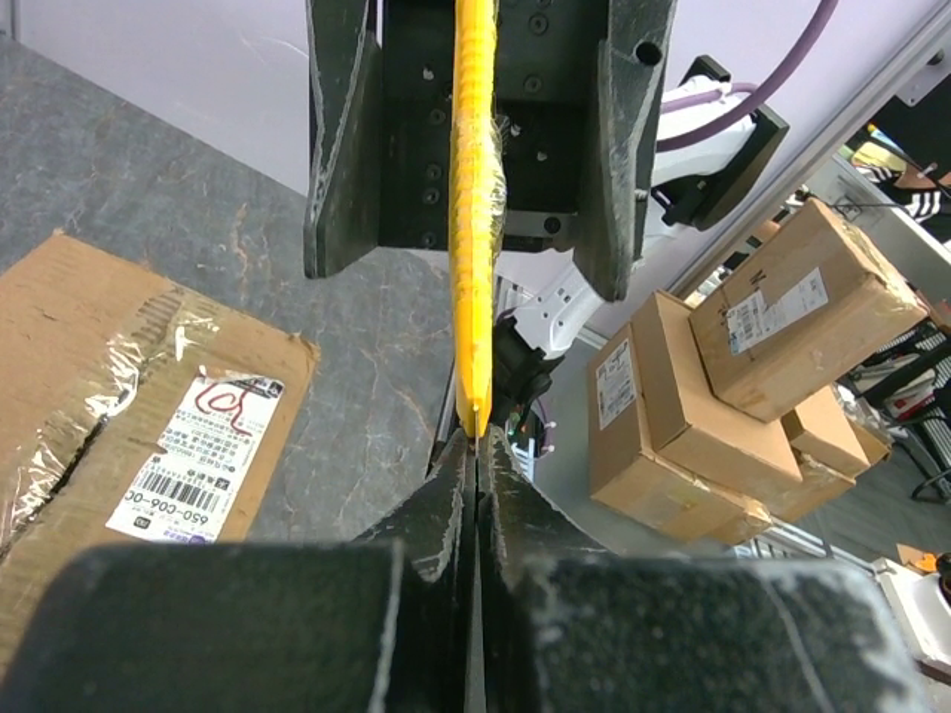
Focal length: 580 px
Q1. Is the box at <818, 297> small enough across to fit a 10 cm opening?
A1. Nope

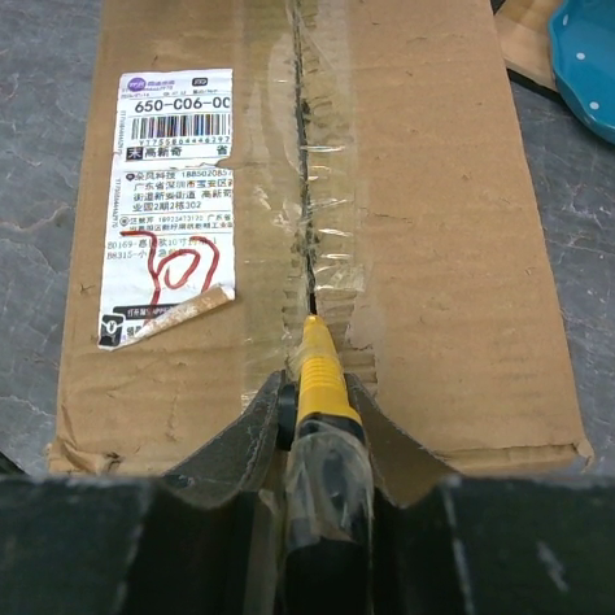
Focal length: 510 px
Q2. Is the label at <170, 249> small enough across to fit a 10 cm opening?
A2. Yep

